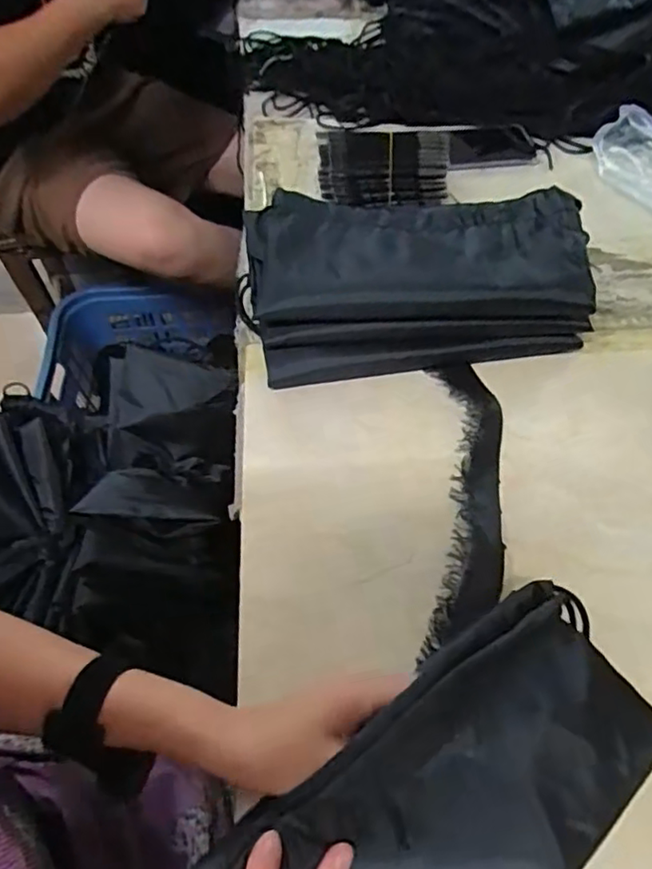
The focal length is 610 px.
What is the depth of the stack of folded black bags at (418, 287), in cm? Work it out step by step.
Opposite edges: (239, 299), (588, 256)
Real size ≈ 31.8 cm
Size in the image = sqrt((588 - 239)^2 + (299 - 256)^2) = 352 px
Distance = focal length * real size / size in the image = 610 * 31.8 / 352 = 55.1 cm
